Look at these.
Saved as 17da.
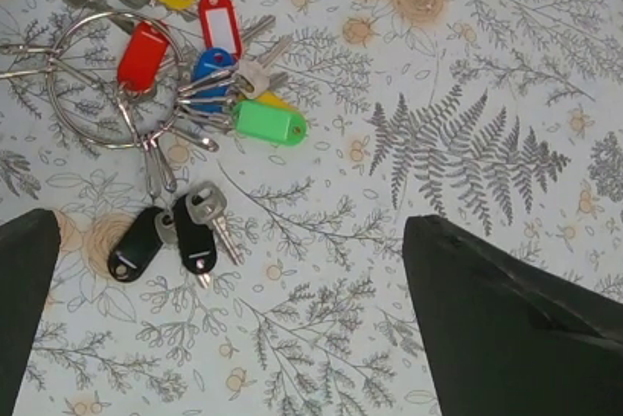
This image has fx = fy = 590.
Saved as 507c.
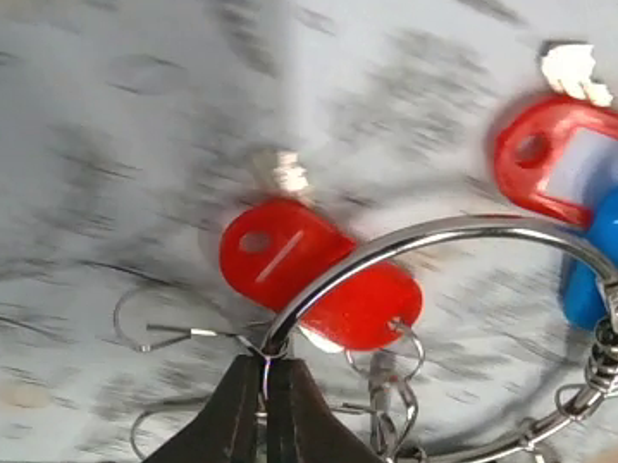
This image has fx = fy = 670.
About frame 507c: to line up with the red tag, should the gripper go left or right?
right
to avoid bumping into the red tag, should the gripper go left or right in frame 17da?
right
